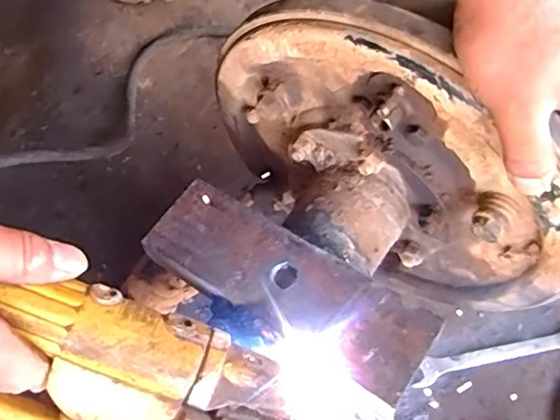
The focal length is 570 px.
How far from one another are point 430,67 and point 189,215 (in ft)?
0.624

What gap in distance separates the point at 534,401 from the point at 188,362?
410mm

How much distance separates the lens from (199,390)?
274 millimetres

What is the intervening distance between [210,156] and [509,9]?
405 millimetres

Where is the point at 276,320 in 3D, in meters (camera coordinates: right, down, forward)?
(-0.003, 0.069, 0.358)

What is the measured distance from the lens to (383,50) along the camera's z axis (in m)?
0.322

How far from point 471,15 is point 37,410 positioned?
0.293 m

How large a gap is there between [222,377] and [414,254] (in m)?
0.226

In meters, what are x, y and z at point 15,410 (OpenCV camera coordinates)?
(-0.132, 0.100, 0.279)

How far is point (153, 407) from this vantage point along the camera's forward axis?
0.278 metres

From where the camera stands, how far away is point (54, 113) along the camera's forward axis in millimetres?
626

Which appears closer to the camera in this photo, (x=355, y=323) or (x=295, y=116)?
(x=355, y=323)

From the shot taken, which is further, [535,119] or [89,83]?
[89,83]

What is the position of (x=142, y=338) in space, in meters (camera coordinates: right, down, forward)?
(-0.066, 0.061, 0.270)

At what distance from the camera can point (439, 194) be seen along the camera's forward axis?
394 millimetres

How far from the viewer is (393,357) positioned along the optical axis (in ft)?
1.112

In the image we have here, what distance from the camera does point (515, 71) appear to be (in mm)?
277

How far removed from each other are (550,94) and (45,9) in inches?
24.39

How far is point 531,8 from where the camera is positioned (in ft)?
0.881

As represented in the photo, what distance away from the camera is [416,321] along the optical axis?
1.136 feet

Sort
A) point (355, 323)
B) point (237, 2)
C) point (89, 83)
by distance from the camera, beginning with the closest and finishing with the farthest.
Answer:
1. point (355, 323)
2. point (89, 83)
3. point (237, 2)

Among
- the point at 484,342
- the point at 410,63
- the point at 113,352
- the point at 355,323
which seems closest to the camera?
the point at 113,352

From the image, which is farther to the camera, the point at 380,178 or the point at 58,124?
the point at 58,124
